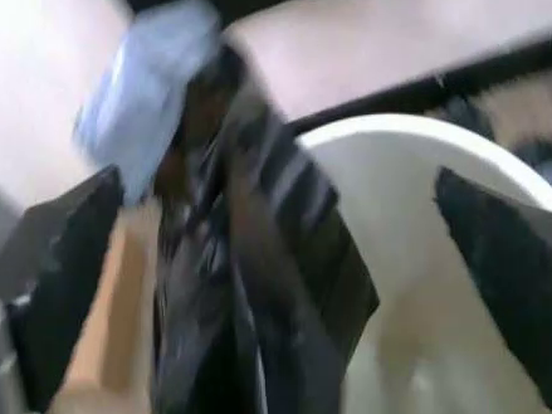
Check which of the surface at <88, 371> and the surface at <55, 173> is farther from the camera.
the surface at <55, 173>
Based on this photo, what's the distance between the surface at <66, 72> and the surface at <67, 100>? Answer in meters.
0.044 m
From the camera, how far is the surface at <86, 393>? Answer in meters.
0.598 m
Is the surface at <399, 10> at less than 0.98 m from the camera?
yes
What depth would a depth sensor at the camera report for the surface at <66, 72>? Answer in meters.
0.540 m
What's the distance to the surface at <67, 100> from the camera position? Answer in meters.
0.574 m
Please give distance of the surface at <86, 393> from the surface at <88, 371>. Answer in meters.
0.049 m
